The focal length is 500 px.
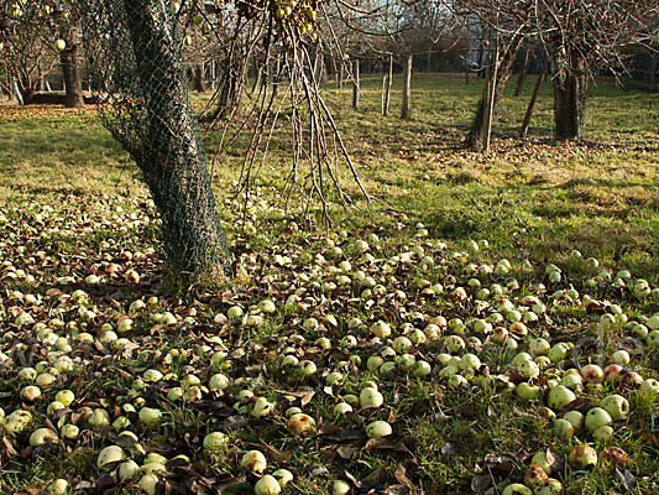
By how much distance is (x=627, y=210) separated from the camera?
646 cm

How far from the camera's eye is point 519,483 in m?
2.21

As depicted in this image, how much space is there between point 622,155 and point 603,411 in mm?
10455

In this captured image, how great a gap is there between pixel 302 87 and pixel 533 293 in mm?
2487

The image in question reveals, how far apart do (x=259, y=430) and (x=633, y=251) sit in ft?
13.6

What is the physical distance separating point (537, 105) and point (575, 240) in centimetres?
1711

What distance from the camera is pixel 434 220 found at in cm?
621

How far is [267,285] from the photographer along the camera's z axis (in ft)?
14.1

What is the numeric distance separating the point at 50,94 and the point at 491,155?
19961mm

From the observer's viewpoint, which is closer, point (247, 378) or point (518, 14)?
point (247, 378)

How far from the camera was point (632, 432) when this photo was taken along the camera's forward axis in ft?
7.91

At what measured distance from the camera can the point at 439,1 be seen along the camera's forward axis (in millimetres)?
4334

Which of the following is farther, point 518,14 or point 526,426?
point 518,14

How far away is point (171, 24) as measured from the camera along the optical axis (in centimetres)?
373

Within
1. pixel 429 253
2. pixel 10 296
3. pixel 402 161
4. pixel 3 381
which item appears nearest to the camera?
pixel 3 381

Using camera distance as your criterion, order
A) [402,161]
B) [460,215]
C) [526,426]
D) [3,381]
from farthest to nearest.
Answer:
[402,161] > [460,215] > [3,381] > [526,426]

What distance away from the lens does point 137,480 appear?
2.24 m

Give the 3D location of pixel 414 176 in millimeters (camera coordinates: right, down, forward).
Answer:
(1573, -1313, 9229)

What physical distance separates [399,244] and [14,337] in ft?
11.9

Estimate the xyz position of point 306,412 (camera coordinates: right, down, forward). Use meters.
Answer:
(-0.13, 0.92, 2.76)

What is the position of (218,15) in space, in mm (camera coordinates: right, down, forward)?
(-778, -1620, 3450)

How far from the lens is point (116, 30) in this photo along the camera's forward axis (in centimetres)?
350

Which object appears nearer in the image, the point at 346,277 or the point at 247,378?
the point at 247,378
